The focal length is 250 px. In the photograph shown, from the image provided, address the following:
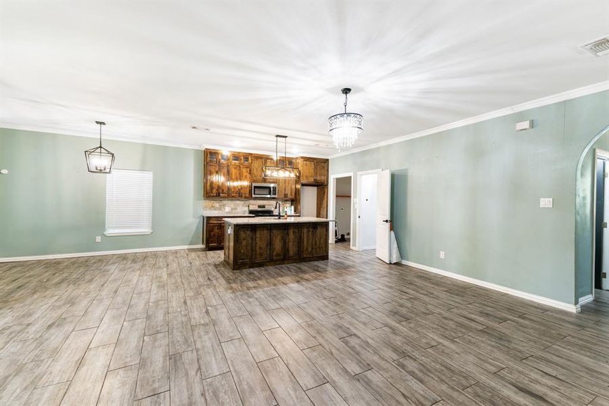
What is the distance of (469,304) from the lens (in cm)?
332

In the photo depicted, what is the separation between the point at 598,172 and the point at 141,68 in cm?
673

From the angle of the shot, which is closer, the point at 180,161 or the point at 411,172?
the point at 411,172

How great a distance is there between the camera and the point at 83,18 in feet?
6.70

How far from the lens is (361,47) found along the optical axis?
233 centimetres

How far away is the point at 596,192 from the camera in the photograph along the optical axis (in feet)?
13.5

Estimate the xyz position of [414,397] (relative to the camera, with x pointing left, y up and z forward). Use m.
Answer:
(-0.76, -1.35, 1.75)

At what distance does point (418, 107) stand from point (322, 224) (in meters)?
2.97

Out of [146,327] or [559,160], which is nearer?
[146,327]

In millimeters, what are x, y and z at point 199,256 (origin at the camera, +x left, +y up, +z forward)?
(2404, -1237, 5785)

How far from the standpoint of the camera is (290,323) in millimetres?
2752

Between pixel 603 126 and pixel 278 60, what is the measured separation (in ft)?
12.7

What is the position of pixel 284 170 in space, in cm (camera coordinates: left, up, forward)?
(46, 76, 585)

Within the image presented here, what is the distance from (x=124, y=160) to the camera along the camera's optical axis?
5977 mm

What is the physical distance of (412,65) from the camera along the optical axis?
2631mm

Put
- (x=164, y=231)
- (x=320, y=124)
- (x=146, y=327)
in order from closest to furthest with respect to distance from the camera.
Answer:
1. (x=146, y=327)
2. (x=320, y=124)
3. (x=164, y=231)

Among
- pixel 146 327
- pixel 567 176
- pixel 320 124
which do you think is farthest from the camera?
pixel 320 124

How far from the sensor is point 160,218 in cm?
635

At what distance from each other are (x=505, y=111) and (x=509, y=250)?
2107mm

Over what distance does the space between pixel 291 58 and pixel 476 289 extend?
4.18 meters

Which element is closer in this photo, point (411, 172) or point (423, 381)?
point (423, 381)

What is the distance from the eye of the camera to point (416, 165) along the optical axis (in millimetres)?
5254

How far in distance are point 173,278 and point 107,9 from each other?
12.0 ft
